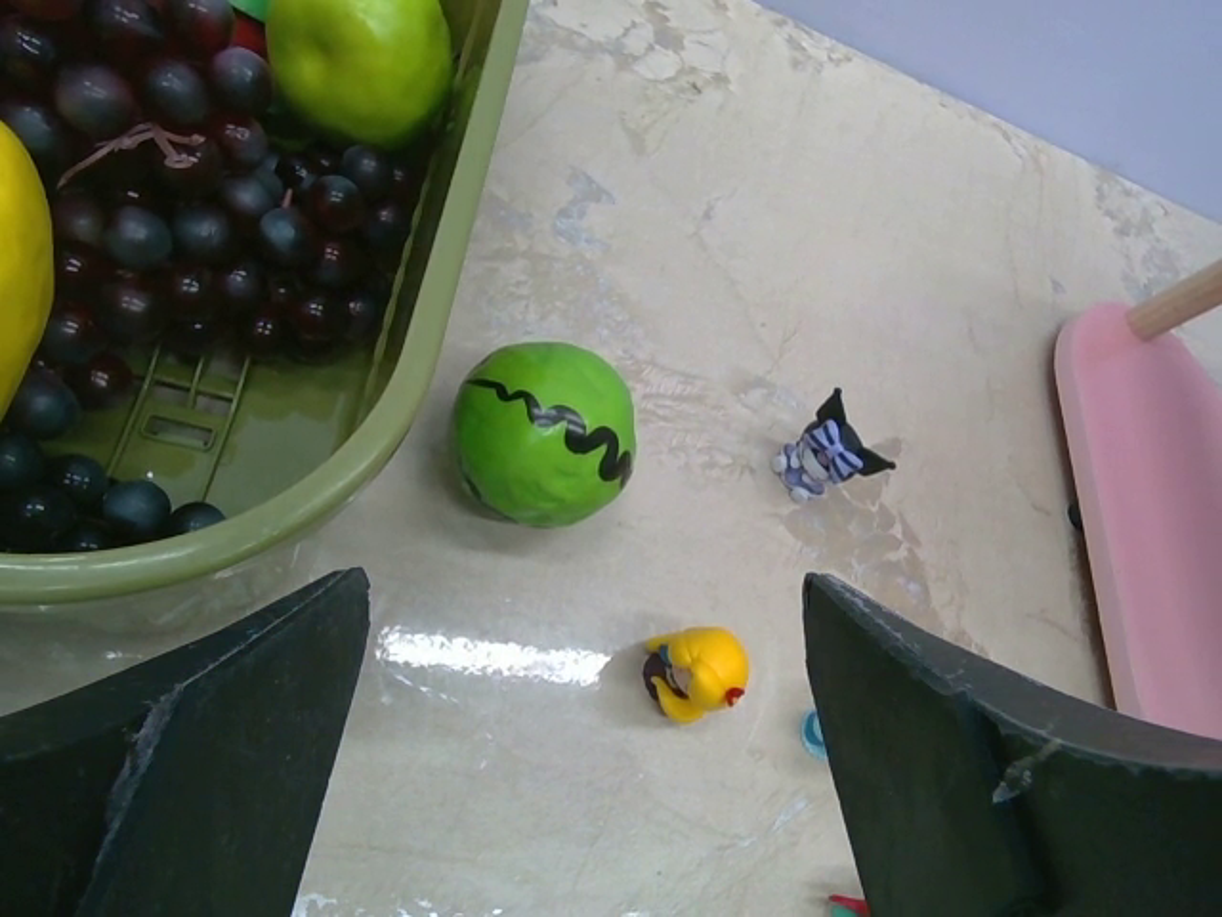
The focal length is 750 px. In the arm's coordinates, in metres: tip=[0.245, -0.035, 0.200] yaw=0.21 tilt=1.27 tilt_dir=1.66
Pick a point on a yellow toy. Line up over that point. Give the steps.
Yellow toy: at (697, 667)
Spot straight below the gripper: (428, 690)
Offset right in the image ≈ 0.101 m
Offset up in the image ≈ 0.007 m
Image right, in the arm's axes = (cos(yaw), sin(yaw)) = (cos(0.21), sin(0.21)) = (0.978, 0.208)
Image up, in the arm's axes = (-sin(yaw), cos(yaw)) = (-0.208, 0.978)
Move = offset right × image right + offset up × image up = 0.101 × (0.978, 0.208) + 0.007 × (-0.208, 0.978) = (0.097, 0.028) m
Goal = tip + move = (0.245, -0.035) + (0.097, 0.028) = (0.342, -0.007) m
Length of the move = √(0.097² + 0.028²) = 0.101 m
Lined up before moving (within 0.02 m)? 0.101 ≥ 0.02, so no
